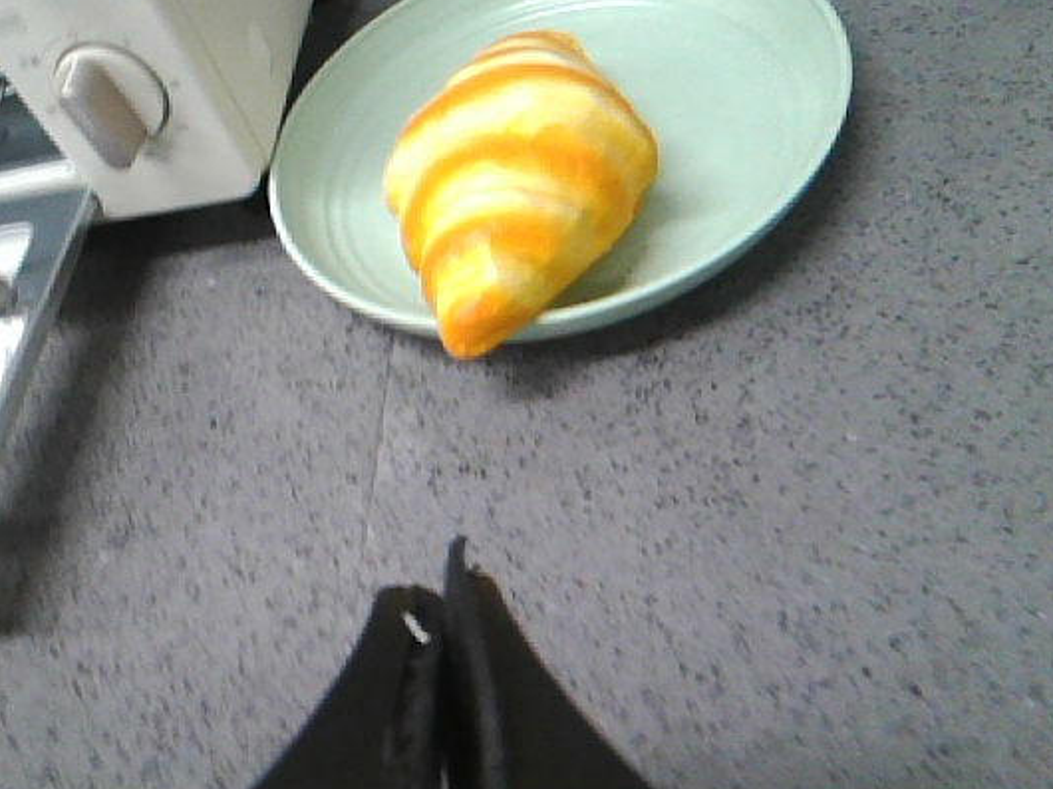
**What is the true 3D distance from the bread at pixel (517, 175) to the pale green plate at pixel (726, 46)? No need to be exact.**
13 cm

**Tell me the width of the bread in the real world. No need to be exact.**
8 cm

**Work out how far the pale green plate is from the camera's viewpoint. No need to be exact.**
35 cm

